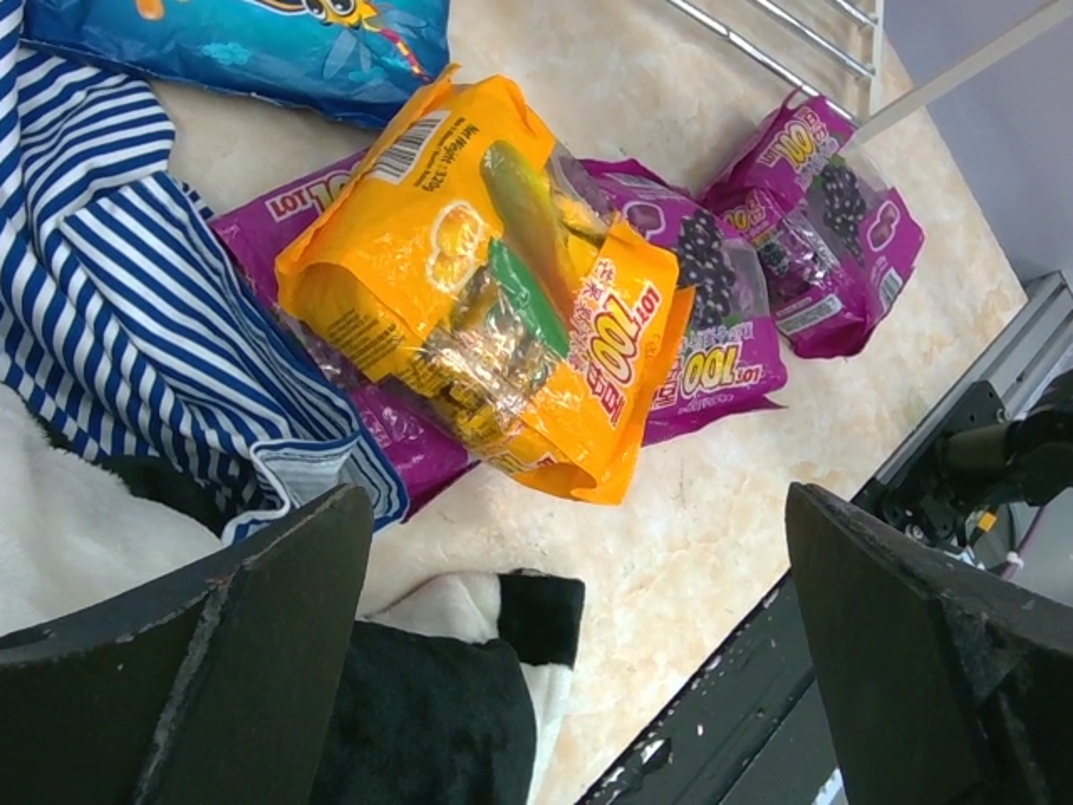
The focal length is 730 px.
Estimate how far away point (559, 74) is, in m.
0.485
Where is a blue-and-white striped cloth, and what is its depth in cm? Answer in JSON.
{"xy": [39, 250], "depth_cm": 29.5}
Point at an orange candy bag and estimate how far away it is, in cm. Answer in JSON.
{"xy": [488, 292], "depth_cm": 28.8}
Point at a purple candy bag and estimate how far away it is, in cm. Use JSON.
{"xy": [798, 193], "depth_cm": 47.2}
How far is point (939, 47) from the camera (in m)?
0.701
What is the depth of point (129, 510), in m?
0.223
